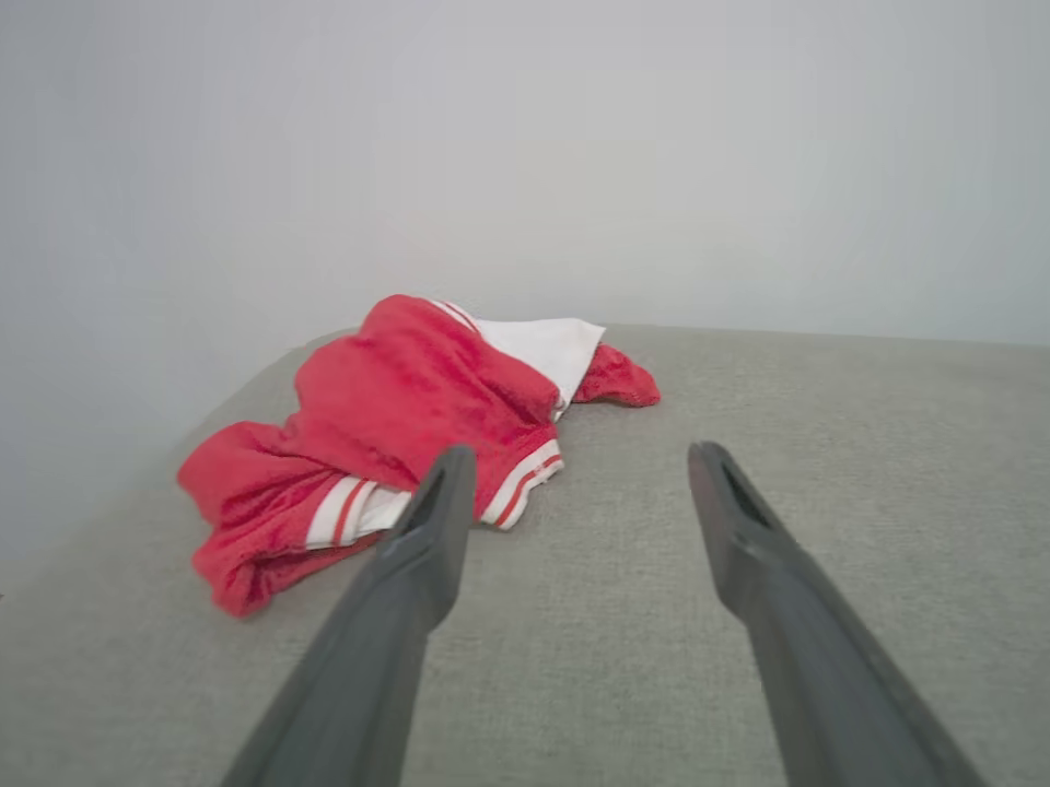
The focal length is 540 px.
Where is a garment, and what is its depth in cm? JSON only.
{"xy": [442, 378], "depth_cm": 28.5}
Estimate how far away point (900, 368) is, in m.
0.412
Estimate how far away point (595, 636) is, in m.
0.227
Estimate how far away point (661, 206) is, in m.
0.616
